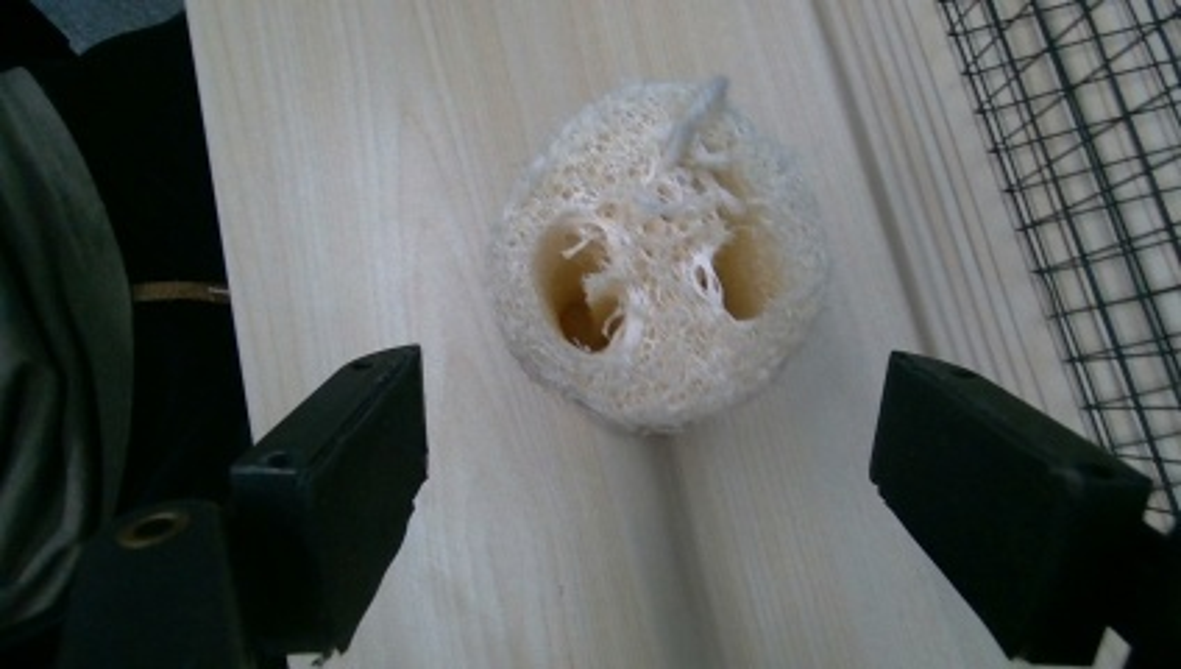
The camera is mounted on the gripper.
breadth of the pale loofah sponge: 5.9 cm.
lens-to-pale loofah sponge distance: 10.7 cm.
